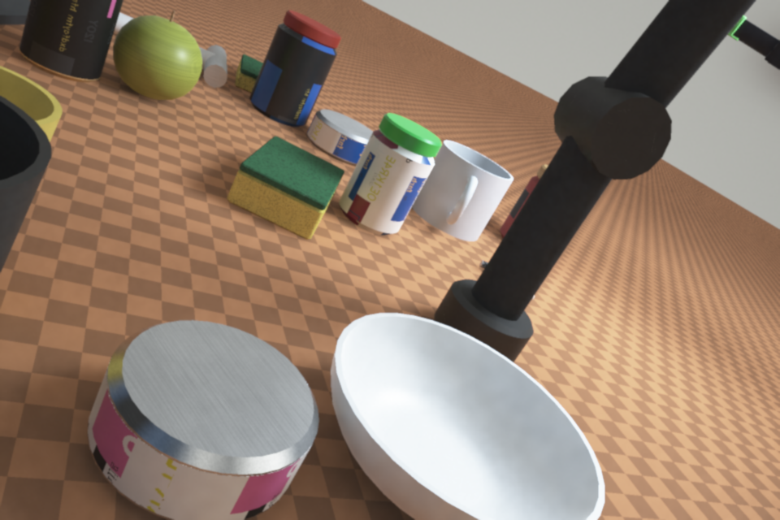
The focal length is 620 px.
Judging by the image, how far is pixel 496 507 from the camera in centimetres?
30.7

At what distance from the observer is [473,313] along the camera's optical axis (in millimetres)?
429

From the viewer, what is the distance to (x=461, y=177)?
0.647m

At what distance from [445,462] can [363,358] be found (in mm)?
68

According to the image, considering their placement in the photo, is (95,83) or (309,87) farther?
(309,87)

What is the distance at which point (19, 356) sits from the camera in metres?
0.254

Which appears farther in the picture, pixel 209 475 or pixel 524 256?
pixel 524 256

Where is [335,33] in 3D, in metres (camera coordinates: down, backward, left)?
(-0.265, -0.722, 0.064)

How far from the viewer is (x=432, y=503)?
0.778 ft

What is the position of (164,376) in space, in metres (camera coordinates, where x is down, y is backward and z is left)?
(0.044, -0.232, 0.085)

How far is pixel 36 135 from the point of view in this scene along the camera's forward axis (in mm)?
174

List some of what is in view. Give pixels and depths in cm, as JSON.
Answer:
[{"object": "mug", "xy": [453, 184], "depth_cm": 65.1}, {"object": "can", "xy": [339, 136], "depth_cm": 69.9}]

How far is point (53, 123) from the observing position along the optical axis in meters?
0.241

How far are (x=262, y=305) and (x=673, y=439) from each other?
33.9 centimetres

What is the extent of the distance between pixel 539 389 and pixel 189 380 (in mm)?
203

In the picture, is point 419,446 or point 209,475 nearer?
point 209,475

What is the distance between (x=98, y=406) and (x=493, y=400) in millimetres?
217

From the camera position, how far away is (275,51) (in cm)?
70.4
